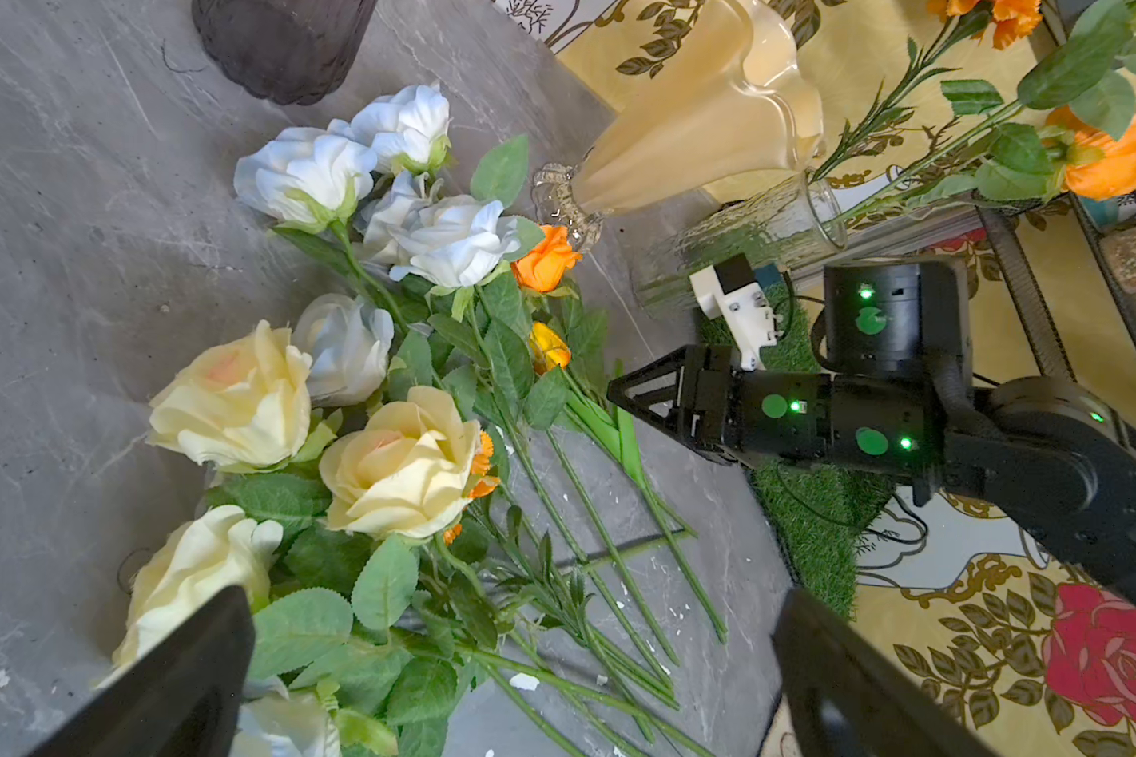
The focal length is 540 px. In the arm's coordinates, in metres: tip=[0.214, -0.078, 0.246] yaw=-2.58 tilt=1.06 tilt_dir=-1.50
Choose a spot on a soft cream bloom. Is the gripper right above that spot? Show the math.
Soft cream bloom: pixel (392, 470)
Going straight down, the gripper lands at: (195, 582)
Offset right in the image ≈ 0.052 m
Offset up in the image ≈ 0.044 m
Image right, in the arm's axes = (cos(yaw), sin(yaw)) = (cos(-2.58), sin(-2.58)) = (-0.846, -0.533)
Image up, in the arm's axes = (-sin(yaw), cos(yaw)) = (0.533, -0.846)
Move = offset right × image right + offset up × image up = 0.052 × (-0.846, -0.533) + 0.044 × (0.533, -0.846) = (-0.021, -0.065) m
New position = tip + move = (0.214, -0.078) + (-0.021, -0.065) = (0.193, -0.143) m
Distance to move = √((-0.021)² + (-0.065)²) = 0.068 m
Lined up (within 0.02 m)? 0.068 ≥ 0.02, so no
